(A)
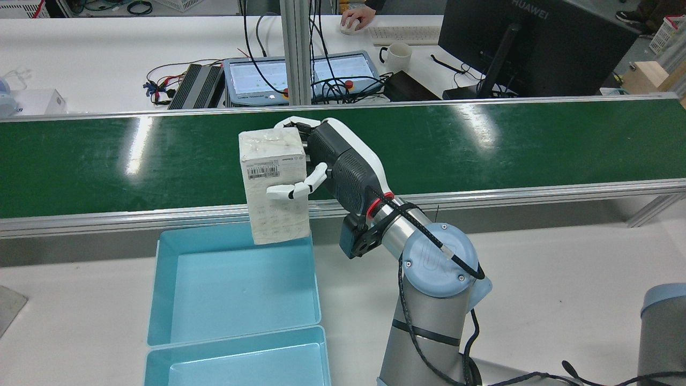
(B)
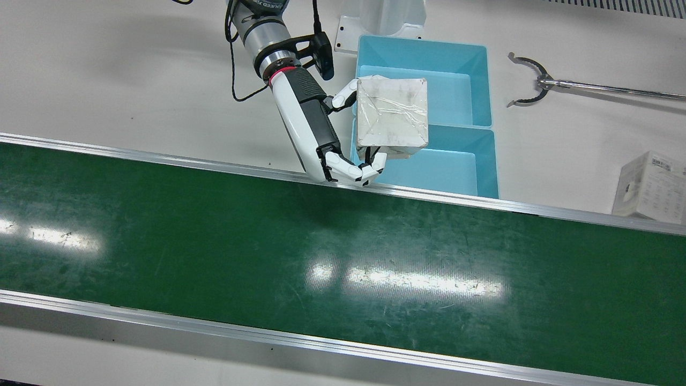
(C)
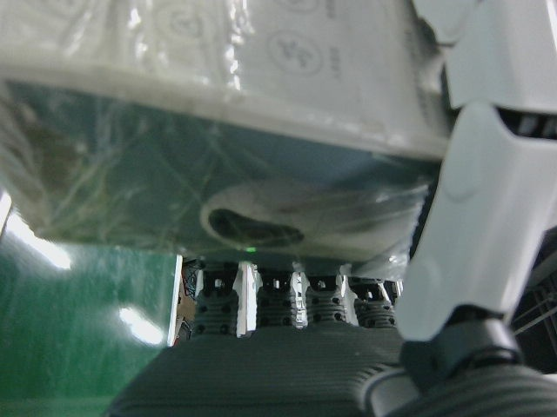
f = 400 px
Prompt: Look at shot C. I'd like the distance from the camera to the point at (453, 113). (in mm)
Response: 118 mm.

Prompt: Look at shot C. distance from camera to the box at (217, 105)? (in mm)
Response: 106 mm.

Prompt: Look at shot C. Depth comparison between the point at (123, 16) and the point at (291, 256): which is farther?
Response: The point at (291, 256).

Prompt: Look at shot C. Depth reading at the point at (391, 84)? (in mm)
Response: 118 mm.

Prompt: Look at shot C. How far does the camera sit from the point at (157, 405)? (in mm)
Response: 114 mm.

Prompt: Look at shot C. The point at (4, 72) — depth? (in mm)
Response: 100 mm.

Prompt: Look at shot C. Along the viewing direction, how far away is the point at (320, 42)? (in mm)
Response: 119 mm.

